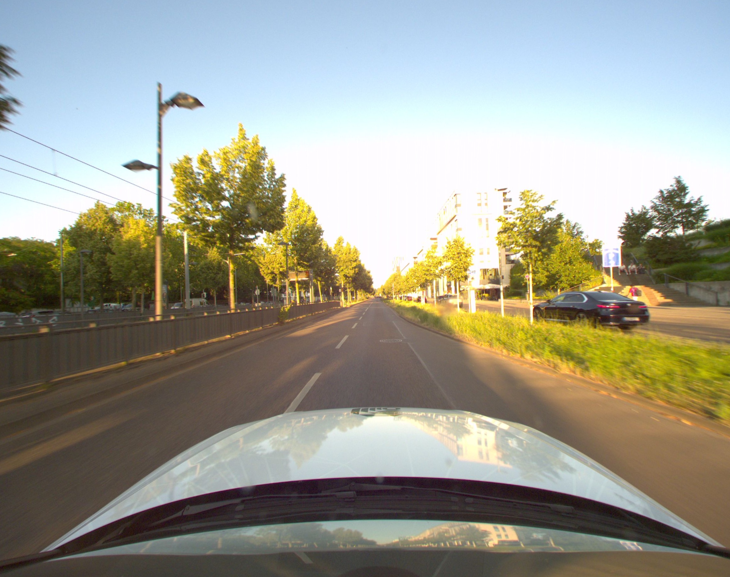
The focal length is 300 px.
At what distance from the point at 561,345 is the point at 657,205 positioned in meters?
35.0

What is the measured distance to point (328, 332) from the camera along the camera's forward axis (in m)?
13.3

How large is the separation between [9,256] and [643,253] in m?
74.2

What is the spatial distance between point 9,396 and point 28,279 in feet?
183

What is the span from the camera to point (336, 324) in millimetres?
17043

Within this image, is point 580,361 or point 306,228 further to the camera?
point 306,228

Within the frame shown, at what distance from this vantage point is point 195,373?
6301 millimetres

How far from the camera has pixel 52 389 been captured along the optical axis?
15.1 feet

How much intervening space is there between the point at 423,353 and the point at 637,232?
45.1 metres

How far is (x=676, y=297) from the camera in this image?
21.7m

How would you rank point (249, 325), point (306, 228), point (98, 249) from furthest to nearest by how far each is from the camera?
point (98, 249) > point (306, 228) > point (249, 325)

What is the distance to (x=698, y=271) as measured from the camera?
862 inches

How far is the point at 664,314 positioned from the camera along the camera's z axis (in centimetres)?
1567

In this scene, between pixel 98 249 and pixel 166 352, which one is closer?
pixel 166 352

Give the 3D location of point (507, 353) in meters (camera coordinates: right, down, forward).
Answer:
(3.46, 1.56, 7.27)

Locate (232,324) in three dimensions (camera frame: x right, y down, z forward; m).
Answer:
(-4.59, 1.23, 10.57)

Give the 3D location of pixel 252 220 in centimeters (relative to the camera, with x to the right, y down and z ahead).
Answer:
(-392, -234, 1072)

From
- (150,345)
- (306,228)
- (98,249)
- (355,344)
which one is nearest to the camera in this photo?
(150,345)

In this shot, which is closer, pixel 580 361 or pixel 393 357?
pixel 580 361

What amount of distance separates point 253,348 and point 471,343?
22.0 feet

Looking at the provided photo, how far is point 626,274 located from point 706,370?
30.5 metres

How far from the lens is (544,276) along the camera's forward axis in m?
29.9

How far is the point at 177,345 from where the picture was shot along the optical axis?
25.1 ft
